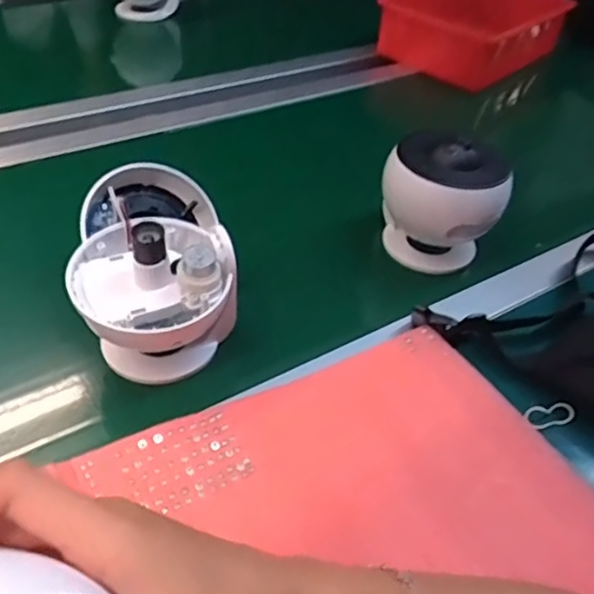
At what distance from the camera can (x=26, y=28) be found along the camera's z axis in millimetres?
1448

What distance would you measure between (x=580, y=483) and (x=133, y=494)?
0.999ft

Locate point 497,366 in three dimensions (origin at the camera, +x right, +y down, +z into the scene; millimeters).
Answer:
(168, 58, 516)

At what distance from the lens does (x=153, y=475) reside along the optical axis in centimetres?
40.8

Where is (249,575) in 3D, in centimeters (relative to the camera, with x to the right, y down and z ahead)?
(-1.6, 9.6, 21.2)

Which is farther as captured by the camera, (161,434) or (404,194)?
(404,194)

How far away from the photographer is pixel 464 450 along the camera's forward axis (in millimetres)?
438

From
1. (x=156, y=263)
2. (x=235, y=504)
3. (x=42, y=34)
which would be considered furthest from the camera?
(x=42, y=34)

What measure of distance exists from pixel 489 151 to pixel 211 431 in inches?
15.51

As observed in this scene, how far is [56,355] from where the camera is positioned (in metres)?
0.50

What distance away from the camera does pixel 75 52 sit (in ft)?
4.90

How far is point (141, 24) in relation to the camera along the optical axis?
42.73 inches

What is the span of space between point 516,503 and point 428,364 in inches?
4.85

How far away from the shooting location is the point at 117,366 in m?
0.48

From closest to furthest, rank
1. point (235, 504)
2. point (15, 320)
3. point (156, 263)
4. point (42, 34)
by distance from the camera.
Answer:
point (235, 504) → point (156, 263) → point (15, 320) → point (42, 34)

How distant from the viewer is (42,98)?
5.083 feet

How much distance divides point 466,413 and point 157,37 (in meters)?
0.91

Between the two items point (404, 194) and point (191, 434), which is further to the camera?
point (404, 194)

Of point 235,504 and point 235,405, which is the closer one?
point 235,504

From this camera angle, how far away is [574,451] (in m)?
0.47

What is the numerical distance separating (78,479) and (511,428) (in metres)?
0.30

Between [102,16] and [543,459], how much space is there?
136.2 cm

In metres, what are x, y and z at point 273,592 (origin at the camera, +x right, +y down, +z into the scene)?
(-0.008, 0.102, 0.213)
